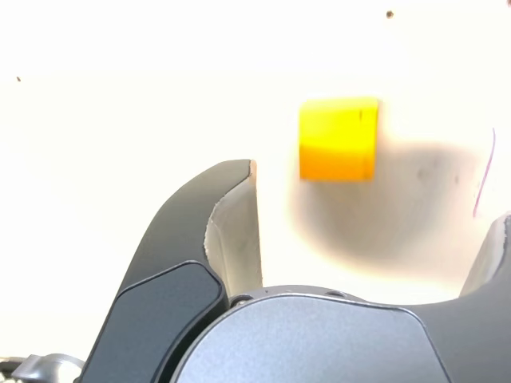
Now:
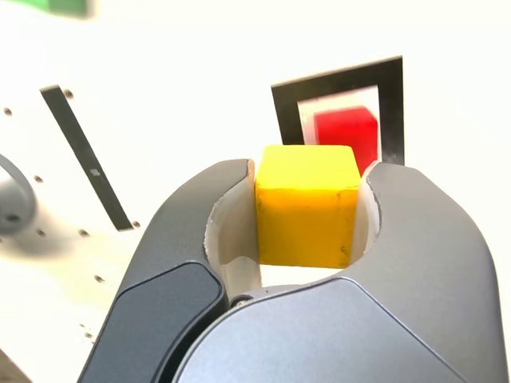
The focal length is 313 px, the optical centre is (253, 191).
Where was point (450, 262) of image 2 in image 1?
out of view
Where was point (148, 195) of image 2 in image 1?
out of view
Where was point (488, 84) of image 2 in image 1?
out of view
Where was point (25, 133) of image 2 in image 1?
hidden
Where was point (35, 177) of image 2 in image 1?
out of view
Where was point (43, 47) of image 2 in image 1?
hidden
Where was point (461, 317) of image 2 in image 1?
out of view
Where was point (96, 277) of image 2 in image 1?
out of view
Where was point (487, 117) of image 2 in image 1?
out of view
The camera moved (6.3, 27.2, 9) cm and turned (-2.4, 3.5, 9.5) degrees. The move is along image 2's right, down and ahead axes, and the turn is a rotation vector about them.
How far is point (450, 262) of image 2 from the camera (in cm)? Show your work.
In image 1: out of view, so can't triangulate
Depth by eye ≈ 6.4 cm
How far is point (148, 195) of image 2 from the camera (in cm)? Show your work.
In image 1: out of view, so can't triangulate
Depth by eye ≈ 30.3 cm
